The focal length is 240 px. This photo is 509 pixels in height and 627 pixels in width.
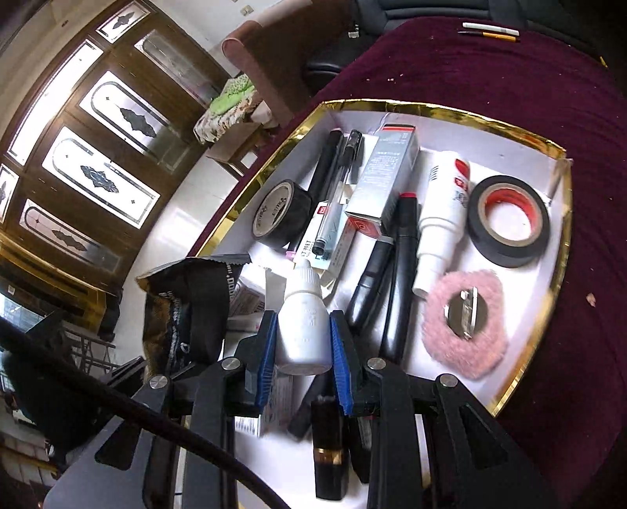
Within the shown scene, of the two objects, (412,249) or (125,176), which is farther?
(125,176)

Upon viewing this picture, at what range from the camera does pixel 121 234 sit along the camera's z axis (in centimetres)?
194.5

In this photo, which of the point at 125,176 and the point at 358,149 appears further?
the point at 125,176

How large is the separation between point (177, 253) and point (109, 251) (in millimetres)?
1068

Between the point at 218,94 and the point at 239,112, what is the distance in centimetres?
143.5

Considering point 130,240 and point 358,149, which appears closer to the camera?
point 358,149

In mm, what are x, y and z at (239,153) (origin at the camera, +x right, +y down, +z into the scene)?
(-276, -447, 951)

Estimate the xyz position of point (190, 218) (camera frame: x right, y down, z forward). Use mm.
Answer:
(-909, -313, 1785)

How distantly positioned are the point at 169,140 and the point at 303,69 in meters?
1.759

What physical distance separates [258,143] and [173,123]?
5.669ft

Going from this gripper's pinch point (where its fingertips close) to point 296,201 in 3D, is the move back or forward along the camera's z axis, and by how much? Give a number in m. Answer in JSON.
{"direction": "forward", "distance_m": 0.032}

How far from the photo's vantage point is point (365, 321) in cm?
12.7

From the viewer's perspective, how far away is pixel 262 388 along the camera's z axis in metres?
0.070

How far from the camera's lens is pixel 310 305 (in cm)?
11.0

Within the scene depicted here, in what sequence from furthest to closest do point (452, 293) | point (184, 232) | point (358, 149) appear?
point (184, 232), point (358, 149), point (452, 293)

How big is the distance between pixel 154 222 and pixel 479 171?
8.779 feet

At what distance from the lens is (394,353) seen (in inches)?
4.24

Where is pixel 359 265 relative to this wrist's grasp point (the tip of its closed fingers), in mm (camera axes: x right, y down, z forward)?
(36, -31, 26)

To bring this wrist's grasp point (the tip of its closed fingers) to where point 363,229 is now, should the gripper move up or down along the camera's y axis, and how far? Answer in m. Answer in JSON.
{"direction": "up", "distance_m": 0.054}

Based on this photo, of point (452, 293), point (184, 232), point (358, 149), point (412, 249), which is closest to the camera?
point (452, 293)

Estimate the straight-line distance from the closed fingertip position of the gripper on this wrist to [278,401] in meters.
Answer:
0.054

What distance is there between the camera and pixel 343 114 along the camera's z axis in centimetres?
19.3

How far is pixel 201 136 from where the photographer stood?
183.3 cm

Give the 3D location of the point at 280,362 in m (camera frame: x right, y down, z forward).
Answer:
(-0.010, 0.045, 0.096)

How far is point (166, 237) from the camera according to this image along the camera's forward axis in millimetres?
1902

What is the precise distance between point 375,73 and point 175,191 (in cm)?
250.0

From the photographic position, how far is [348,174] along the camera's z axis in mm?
178
